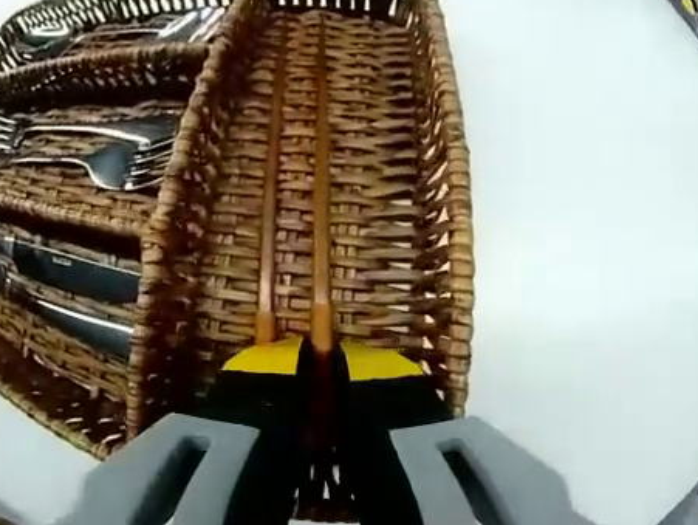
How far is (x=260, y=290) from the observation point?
0.13 meters

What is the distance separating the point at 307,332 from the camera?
132 millimetres

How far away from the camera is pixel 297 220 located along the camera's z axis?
140mm

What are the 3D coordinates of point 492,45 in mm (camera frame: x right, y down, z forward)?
(106, -143, 176)

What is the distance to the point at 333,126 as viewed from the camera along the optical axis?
149 mm

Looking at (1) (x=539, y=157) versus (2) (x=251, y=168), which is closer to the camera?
(2) (x=251, y=168)

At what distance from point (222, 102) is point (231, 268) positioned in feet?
0.23

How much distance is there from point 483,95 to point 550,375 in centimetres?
16.2

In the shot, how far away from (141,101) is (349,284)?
149mm

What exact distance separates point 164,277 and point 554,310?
0.18 meters

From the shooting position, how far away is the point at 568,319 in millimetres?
147

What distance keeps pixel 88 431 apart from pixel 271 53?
209mm

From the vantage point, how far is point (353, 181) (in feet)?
0.47

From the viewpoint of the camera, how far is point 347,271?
139 millimetres

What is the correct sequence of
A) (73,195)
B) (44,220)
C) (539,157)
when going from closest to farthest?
(44,220)
(73,195)
(539,157)

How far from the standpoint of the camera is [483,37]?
6.94 inches

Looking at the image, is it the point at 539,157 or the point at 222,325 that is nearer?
the point at 222,325

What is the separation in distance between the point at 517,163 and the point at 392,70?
3.44 inches

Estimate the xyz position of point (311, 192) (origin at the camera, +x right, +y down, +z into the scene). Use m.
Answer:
(-0.016, -0.031, 0.143)

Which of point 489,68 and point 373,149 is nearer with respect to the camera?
point 373,149

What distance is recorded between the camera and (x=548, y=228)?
6.09 inches

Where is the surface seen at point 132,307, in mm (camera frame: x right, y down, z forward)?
(-96, 25, 125)

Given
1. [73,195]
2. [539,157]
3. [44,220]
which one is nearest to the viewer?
[44,220]
